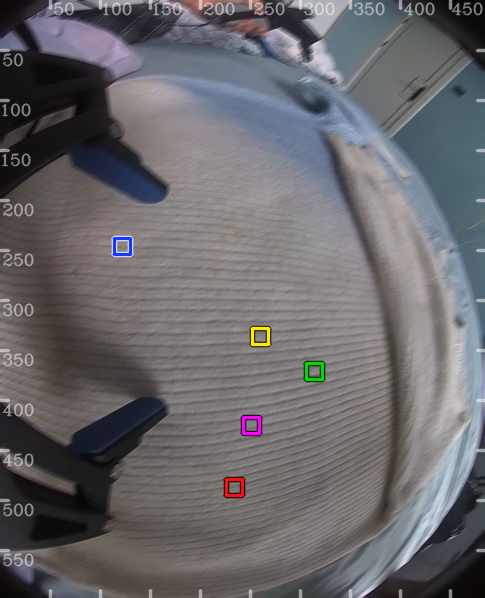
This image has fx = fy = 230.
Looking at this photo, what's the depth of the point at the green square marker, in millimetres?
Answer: About 132 millimeters
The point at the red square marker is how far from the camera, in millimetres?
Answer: About 97 millimeters
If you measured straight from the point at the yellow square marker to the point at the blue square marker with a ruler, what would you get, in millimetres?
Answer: About 94 millimeters
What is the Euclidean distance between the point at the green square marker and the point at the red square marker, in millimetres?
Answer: About 85 millimeters
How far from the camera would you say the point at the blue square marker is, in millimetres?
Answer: About 119 millimeters
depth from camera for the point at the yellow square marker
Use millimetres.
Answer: About 128 millimeters
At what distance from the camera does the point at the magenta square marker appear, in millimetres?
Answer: About 112 millimeters
